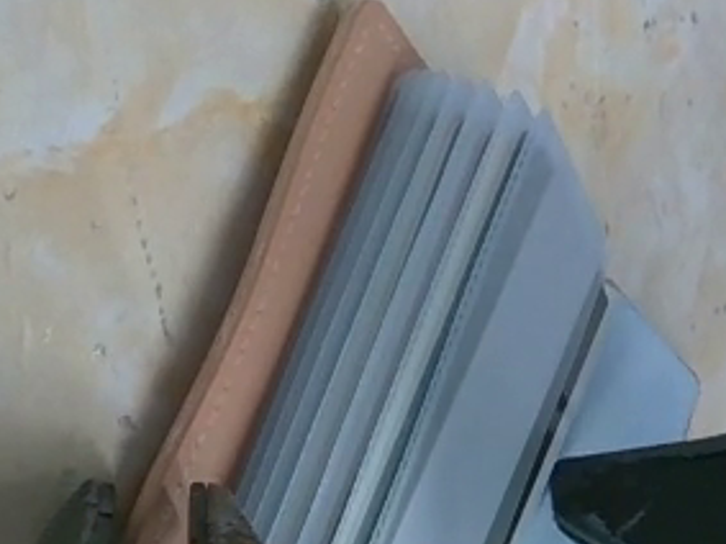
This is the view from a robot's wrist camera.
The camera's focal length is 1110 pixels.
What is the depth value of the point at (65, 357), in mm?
About 141 mm.

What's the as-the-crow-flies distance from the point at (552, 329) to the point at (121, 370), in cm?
About 8.0 cm.

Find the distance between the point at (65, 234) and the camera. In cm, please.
About 13.9 cm.

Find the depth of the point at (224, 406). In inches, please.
About 6.2 in.

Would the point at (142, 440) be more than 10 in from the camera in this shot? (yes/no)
No.

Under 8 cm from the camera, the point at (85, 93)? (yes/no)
No.

